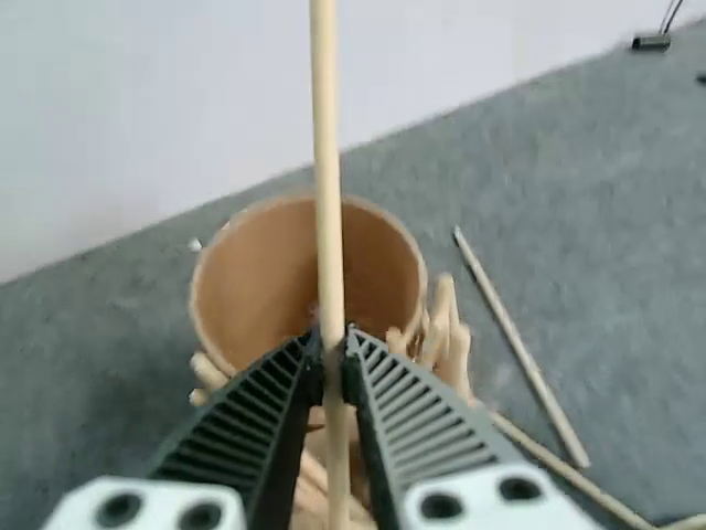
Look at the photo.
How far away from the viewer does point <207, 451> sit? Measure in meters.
approximately 0.089 m
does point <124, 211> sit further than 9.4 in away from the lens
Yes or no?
yes
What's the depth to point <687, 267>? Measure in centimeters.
approximately 35.0 cm
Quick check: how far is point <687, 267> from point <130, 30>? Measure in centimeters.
approximately 41.1 cm
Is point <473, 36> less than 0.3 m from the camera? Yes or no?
no
